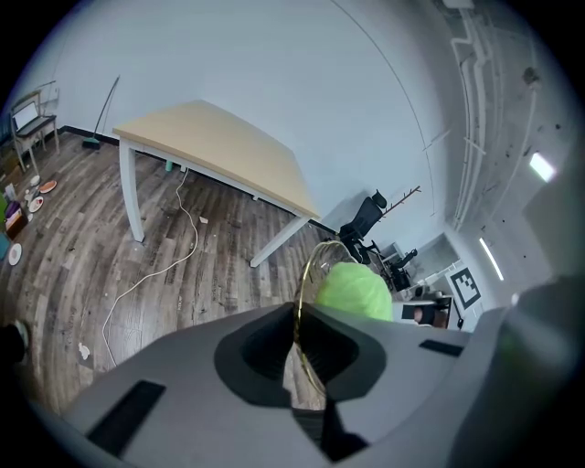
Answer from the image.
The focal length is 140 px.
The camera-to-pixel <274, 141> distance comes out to 116.4 centimetres.
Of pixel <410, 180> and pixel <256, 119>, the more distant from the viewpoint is pixel <410, 180>.
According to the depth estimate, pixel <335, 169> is 159.1 centimetres from the camera.
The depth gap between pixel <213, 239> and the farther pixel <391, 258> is 269.9 centimetres.
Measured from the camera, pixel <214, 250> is 98.8 centimetres away.
